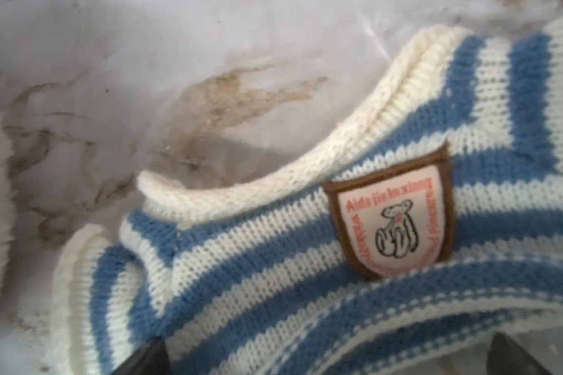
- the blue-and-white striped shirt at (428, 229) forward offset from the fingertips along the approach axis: 0.012m
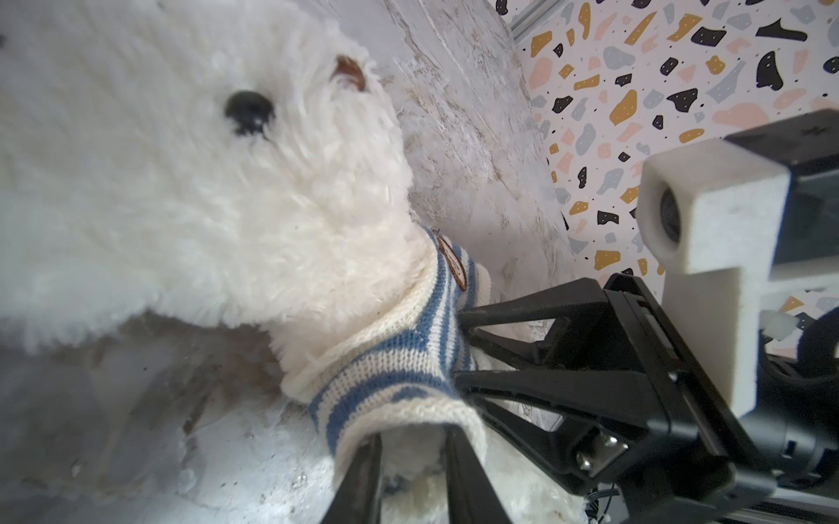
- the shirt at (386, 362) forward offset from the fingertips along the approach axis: 0.023m
